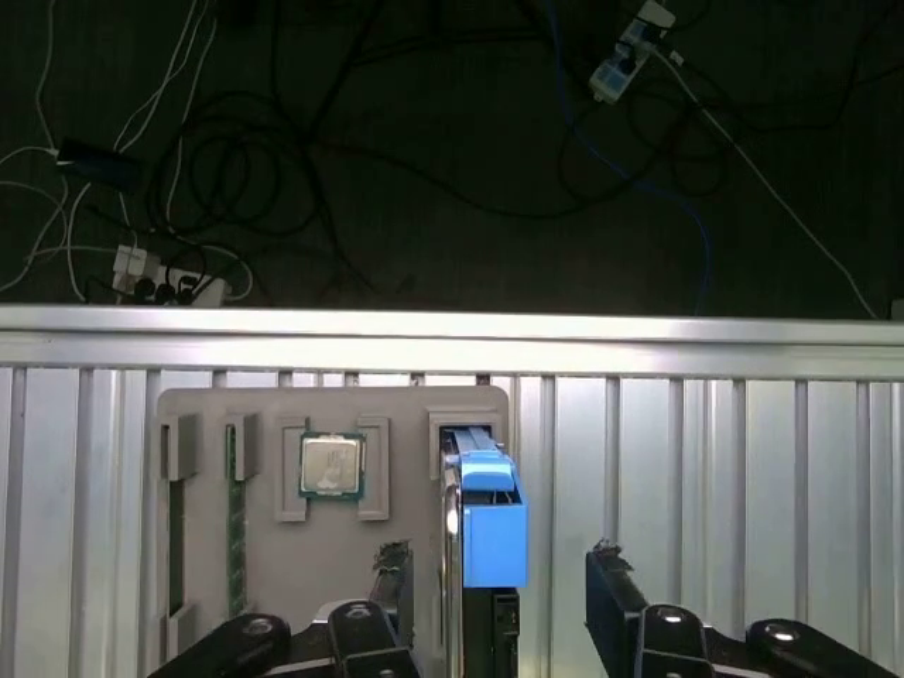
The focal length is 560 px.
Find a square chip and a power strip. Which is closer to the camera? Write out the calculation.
Square chip: at (331, 455), depth: about 31.2 cm
Power strip: at (133, 264), depth: about 111.1 cm
Comparison: 31.2 < 111.1
Answer: square chip
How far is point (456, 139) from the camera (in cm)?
114.9
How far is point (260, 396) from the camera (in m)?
0.32
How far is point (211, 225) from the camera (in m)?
1.15
